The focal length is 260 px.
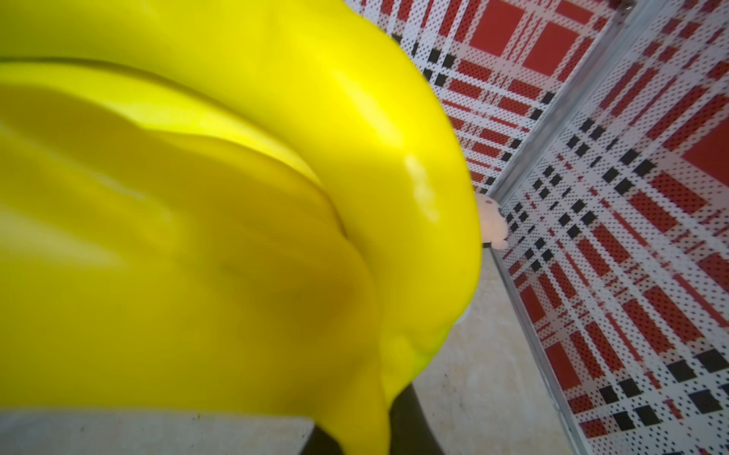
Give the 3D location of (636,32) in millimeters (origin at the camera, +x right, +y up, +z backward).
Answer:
(452, 301, -427)

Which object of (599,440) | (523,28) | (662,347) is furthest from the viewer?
(523,28)

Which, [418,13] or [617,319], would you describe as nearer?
[617,319]

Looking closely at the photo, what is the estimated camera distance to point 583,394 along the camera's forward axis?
42.0 centimetres

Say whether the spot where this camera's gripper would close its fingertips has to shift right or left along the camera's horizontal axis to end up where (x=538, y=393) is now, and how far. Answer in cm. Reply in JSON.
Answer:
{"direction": "right", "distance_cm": 26.1}

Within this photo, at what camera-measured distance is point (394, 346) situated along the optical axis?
0.077m

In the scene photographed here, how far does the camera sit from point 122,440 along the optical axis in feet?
0.795

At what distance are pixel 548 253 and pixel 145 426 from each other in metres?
0.665

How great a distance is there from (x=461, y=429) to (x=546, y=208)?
44.3cm

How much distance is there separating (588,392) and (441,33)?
624 millimetres

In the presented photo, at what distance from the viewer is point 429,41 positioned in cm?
47.5

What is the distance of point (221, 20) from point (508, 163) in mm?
694

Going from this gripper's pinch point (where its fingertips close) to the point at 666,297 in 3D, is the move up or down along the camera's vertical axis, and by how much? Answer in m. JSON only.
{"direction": "down", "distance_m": 0.043}

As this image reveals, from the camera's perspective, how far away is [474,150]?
618 mm

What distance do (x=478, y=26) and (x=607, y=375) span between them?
57.8 centimetres

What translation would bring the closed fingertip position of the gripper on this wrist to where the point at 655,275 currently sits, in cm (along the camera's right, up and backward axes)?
(40.5, -1.7, -26.3)

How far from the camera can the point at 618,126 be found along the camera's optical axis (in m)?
0.436

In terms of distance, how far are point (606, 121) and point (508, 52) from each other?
0.211 metres

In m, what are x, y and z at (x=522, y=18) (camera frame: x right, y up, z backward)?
(0.273, 0.337, -0.448)

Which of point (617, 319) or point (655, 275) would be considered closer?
point (655, 275)

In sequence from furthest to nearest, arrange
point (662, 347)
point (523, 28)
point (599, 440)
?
point (523, 28), point (599, 440), point (662, 347)

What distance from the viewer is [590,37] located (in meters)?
0.462

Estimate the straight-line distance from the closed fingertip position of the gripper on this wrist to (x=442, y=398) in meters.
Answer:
0.319

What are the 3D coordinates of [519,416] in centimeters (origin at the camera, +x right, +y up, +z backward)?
(21.4, -25.2, -35.8)

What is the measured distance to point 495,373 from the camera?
39.1cm

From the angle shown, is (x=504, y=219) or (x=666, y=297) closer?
(x=666, y=297)

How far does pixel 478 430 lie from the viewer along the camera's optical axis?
0.332 meters
